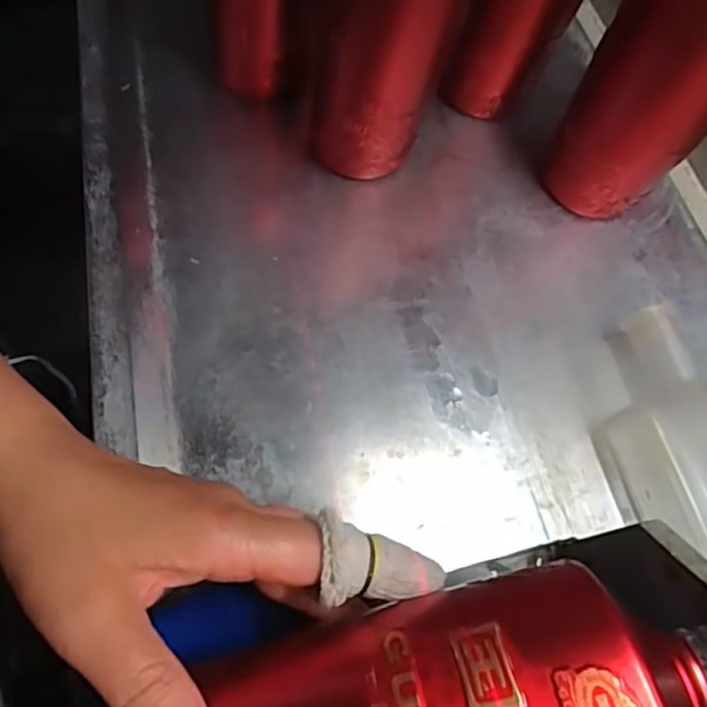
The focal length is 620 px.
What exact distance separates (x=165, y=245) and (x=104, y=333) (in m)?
0.08

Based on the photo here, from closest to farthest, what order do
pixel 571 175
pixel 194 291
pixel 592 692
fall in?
pixel 592 692
pixel 194 291
pixel 571 175

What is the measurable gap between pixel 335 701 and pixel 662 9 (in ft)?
1.22

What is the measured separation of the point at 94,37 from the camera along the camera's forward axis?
46.3cm

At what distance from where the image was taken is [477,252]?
432mm

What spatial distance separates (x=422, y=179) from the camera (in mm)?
454

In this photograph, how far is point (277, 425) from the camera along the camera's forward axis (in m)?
0.36

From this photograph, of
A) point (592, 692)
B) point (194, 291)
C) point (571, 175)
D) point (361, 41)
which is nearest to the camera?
point (592, 692)

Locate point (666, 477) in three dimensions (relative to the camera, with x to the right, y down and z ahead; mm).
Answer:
(162, 63, 346)

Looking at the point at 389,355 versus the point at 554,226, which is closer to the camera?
the point at 389,355

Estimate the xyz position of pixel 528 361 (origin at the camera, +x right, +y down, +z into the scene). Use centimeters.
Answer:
(10.9, 0.3, 40.2)

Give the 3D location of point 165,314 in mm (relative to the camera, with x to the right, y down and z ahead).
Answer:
(-117, -25, 374)

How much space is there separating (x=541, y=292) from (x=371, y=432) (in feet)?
0.52

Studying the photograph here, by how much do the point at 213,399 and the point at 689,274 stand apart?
34.0cm

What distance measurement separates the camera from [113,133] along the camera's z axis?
42.3cm

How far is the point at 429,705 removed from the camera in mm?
201

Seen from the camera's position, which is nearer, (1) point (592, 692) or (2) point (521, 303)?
(1) point (592, 692)

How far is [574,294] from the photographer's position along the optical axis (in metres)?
0.43

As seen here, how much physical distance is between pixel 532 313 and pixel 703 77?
0.17 meters

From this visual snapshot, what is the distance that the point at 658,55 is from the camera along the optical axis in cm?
35.4

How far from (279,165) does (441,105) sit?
140mm

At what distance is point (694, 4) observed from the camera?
327mm

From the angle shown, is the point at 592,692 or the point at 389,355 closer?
the point at 592,692
